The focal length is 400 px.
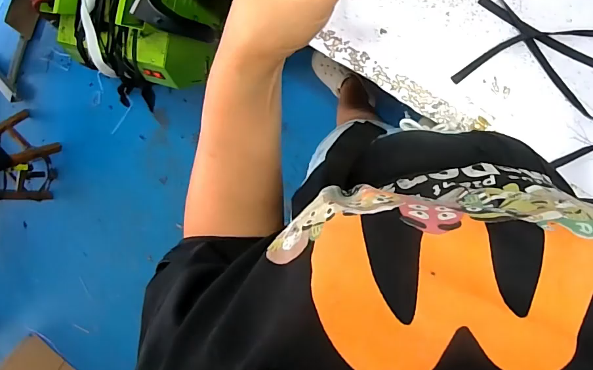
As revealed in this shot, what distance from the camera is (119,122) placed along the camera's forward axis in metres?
1.569

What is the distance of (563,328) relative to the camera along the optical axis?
15.5 centimetres

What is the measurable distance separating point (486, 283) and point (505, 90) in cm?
33.0

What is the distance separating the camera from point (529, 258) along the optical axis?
0.177 meters

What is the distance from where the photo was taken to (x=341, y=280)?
19.3 cm

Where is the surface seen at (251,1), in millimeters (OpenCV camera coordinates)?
(-31, -100, 212)

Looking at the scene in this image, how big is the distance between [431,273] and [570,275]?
0.072 metres

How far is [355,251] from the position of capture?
0.647 ft

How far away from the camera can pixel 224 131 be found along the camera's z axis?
274 mm

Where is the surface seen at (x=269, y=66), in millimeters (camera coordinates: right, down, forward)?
(-19, -71, 241)

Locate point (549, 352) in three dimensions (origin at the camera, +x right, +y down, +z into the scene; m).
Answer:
(0.110, 0.086, 0.151)

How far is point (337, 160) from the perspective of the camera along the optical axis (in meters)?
0.370

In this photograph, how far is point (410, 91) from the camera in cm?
44.9

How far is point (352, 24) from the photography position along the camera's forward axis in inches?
17.66
